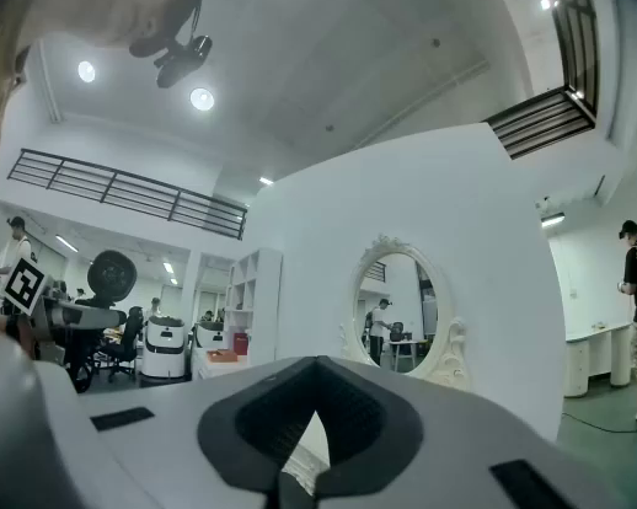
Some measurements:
Prompt: How far does point (253,204) lie from the point of view of this shot? [m]
Response: 3.80

Prompt: For this image, is point (346,316) less than 0.4 m away from the camera? Return a boolean.
Response: false

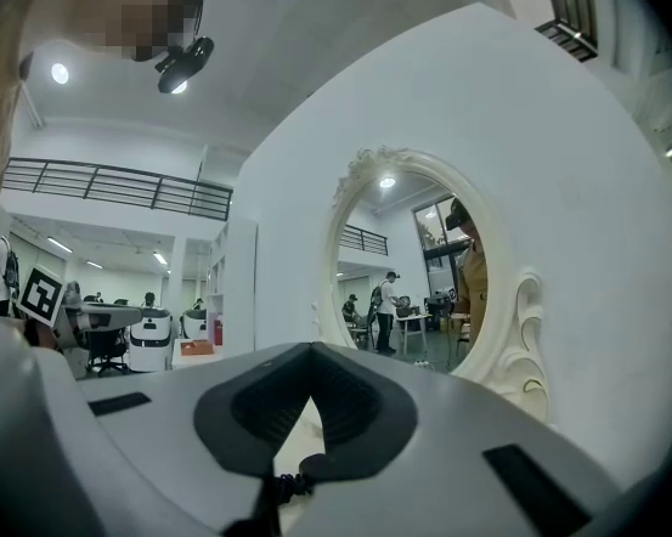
Prompt: How far does point (165,111) lie from the point of view of this shot? [m]
Response: 2.38

Prompt: For this image, is point (344,215) less than 0.5 m away from the camera? Return a boolean.
Response: false

